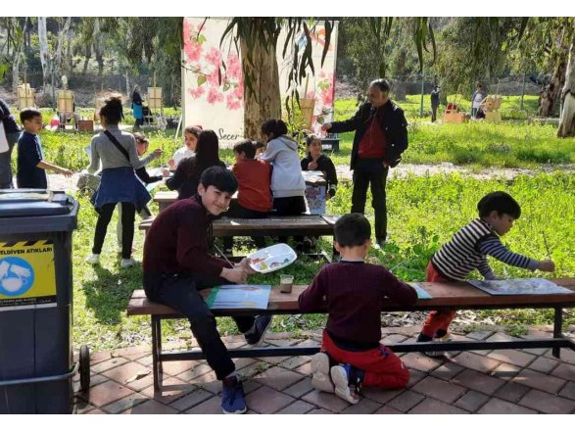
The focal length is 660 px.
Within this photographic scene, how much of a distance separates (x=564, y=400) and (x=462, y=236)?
1084 mm

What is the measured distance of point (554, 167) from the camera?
1352 centimetres

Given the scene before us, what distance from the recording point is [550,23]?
8197 mm

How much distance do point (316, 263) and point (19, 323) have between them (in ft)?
11.8

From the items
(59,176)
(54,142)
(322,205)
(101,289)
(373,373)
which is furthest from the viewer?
(54,142)

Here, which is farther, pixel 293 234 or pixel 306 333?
pixel 293 234

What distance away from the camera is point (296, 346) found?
4148 millimetres

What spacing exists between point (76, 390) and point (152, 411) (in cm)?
55

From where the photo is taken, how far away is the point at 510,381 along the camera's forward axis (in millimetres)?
3919

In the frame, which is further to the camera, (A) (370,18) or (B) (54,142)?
(B) (54,142)

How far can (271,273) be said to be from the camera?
6166 millimetres

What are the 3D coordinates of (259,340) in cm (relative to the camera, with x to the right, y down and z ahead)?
(-19, 84, 441)

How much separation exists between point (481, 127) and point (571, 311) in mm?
16568

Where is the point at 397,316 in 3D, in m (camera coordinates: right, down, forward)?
(0.84, 0.78, 5.07)

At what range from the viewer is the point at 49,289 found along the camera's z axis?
3329 millimetres

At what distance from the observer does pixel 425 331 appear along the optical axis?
4252 mm

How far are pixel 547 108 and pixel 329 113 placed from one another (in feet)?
56.6

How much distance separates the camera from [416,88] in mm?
45166

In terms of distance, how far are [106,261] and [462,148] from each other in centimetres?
1125

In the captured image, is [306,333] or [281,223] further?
[281,223]

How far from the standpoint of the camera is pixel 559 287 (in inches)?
160

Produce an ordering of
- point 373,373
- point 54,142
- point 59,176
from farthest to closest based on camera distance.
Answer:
point 54,142, point 59,176, point 373,373

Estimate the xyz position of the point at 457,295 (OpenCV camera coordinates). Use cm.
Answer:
(99, 47, 388)
